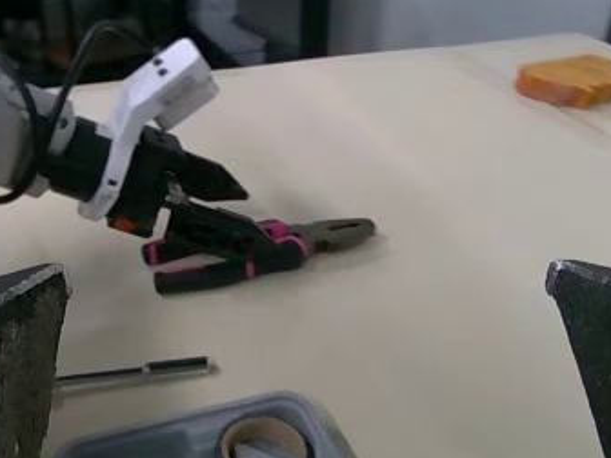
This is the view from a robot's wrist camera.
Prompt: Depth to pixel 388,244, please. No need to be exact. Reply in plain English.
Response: Along the camera's viewing axis, pixel 388,244 is 0.49 m out.

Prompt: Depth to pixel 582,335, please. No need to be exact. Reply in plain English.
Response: Along the camera's viewing axis, pixel 582,335 is 0.10 m out.

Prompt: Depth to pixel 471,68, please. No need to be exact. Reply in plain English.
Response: Along the camera's viewing axis, pixel 471,68 is 0.83 m out.

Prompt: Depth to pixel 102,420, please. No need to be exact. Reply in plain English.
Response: Along the camera's viewing axis, pixel 102,420 is 0.33 m out.

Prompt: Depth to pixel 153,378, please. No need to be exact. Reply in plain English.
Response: Along the camera's viewing axis, pixel 153,378 is 0.36 m out.

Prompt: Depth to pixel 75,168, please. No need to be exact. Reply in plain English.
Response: Along the camera's viewing axis, pixel 75,168 is 0.39 m out.

